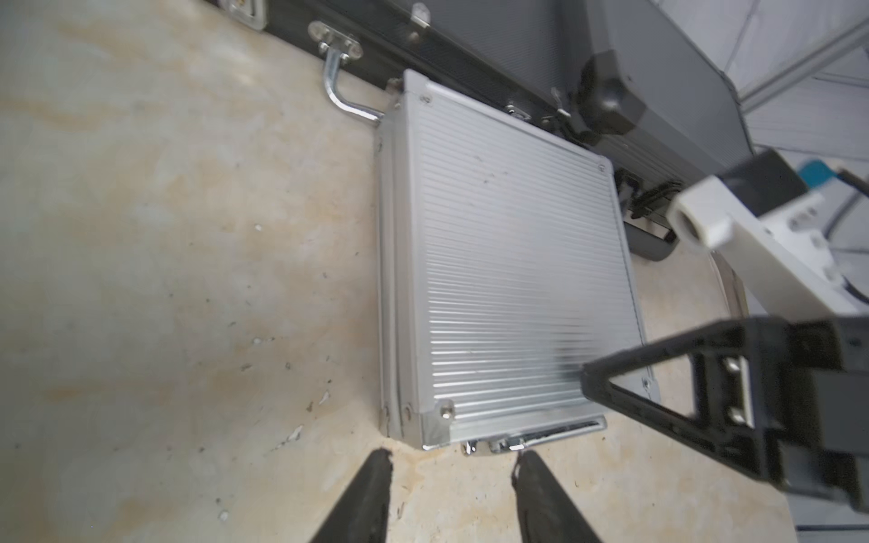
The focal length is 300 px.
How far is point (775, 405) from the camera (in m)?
0.121
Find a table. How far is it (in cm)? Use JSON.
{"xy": [164, 235], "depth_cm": 15.5}
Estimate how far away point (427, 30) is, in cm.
19.9
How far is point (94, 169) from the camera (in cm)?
14.8
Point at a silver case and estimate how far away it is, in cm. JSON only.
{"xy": [507, 262], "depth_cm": 19.5}
